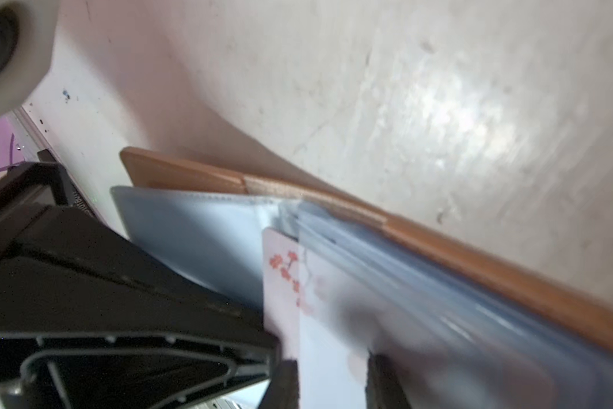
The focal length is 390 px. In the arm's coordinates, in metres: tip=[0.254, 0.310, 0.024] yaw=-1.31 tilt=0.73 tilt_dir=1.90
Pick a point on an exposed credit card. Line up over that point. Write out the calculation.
Exposed credit card: at (280, 272)
Going straight down, the gripper lands at: (365, 351)
Gap right in the image ≈ -0.030 m
Gap up in the image ≈ 0.007 m
Image right, in the arm's axes = (cos(yaw), sin(yaw)) = (cos(-1.31), sin(-1.31)) = (0.258, -0.966)
Image up, in the arm's axes = (-sin(yaw), cos(yaw)) = (0.966, 0.258)
Move = gap right × image right + gap up × image up = -0.030 × (0.258, -0.966) + 0.007 × (0.966, 0.258) = (-0.001, 0.031) m
Goal = tip + move = (0.254, 0.310) + (-0.001, 0.031) = (0.253, 0.341) m
Distance to move = √((-0.001)² + 0.031²) = 0.031 m
Lined up to begin with (within 0.02 m)? 0.031 ≥ 0.02, so no
